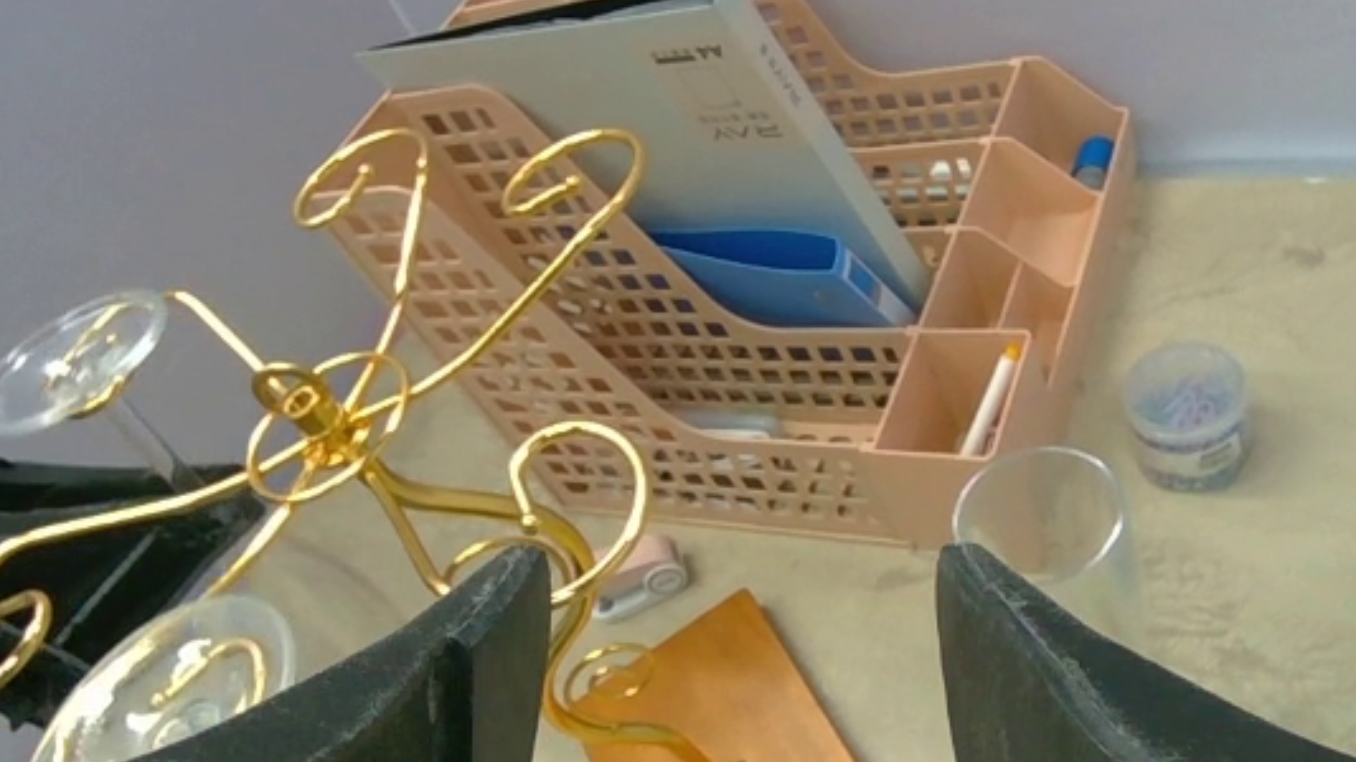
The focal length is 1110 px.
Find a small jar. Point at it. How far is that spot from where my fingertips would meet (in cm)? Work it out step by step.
Where the fingertips would meet: at (742, 565), depth: about 15.0 cm
Small jar: at (1187, 389), depth: about 56.2 cm
Forward = object depth - fingertip depth = 56.2 - 15.0 = 41.2 cm
Right of the fingertips: about 22.3 cm
Down from the fingertips: about -4.7 cm
Distance = sqrt(forward^2 + right^2 + down^2) = sqrt(41.2^2 + 22.3^2 + (-4.7)^2) = 47.1 cm
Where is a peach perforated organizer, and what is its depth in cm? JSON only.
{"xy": [618, 321], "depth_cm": 68.6}
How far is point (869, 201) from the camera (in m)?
0.565
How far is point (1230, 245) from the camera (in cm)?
66.7
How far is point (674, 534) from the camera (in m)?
0.695
